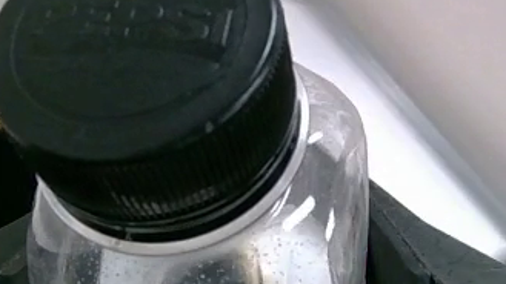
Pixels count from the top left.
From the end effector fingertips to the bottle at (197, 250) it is 2.7 inches.
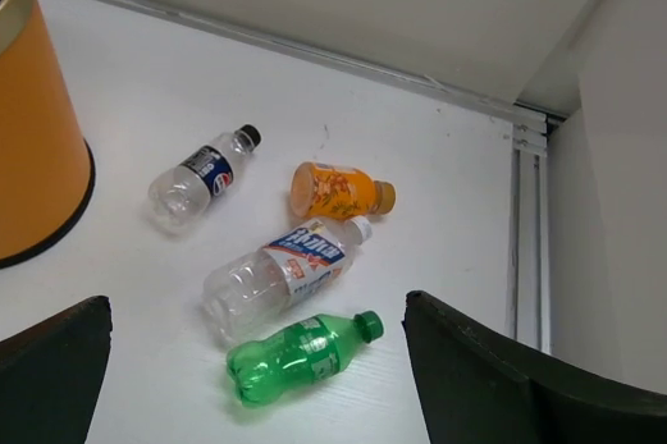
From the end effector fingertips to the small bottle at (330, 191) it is 16.2 inches.
